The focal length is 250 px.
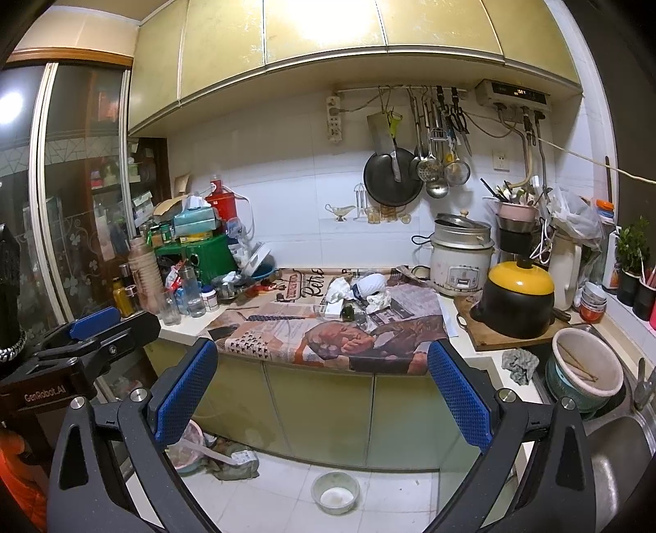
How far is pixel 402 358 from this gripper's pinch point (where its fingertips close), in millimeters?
504

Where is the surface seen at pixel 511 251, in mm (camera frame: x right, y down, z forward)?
(717, -75, 750)

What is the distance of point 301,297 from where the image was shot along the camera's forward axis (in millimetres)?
940

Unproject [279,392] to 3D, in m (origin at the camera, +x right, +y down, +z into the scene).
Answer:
(-0.129, 0.388, 0.730)

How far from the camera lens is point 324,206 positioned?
1037 millimetres

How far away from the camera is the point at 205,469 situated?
32.75 inches

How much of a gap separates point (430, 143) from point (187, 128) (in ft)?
3.801

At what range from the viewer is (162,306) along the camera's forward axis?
2.537ft

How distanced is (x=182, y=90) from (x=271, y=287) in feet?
3.031

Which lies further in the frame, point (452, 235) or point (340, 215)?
point (340, 215)

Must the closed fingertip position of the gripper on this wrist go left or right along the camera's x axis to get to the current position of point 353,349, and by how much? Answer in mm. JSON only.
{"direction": "right", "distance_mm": 82}

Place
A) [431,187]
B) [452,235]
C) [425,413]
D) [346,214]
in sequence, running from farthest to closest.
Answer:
1. [346,214]
2. [431,187]
3. [452,235]
4. [425,413]

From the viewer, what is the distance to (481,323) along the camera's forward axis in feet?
1.967

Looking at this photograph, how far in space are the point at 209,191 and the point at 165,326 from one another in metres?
0.673

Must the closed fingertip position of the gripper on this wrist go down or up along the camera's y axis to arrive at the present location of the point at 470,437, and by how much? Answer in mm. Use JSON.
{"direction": "down", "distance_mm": 27}

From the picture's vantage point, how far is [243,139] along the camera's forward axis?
1.003m

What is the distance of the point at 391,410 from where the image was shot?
25.58 inches

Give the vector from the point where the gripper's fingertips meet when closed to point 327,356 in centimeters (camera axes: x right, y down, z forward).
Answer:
(1.6, 17.6, 47.6)

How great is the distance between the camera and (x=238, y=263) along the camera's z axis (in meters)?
1.030

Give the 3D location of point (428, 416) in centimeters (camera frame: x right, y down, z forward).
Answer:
(33.2, 44.6, 63.0)

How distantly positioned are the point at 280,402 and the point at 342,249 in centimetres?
66.6

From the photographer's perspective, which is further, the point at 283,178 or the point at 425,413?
the point at 283,178

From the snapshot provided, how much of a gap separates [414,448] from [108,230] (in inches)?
62.64

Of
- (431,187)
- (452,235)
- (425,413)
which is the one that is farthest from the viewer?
(431,187)

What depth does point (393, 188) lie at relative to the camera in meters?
0.882

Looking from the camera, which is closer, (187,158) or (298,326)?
(298,326)

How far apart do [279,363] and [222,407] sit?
462 millimetres
